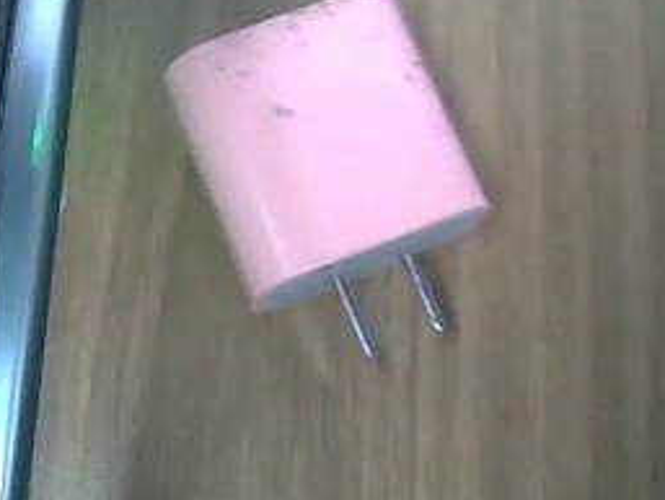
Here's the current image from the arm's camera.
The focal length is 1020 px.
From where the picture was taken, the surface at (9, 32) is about 188 millimeters away.
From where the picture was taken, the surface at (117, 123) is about 187 millimeters away.
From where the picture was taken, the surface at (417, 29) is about 198 millimeters away.
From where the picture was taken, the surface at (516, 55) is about 199 millimeters away.
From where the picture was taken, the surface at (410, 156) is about 163 millimeters away.
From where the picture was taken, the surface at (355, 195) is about 161 millimeters away.
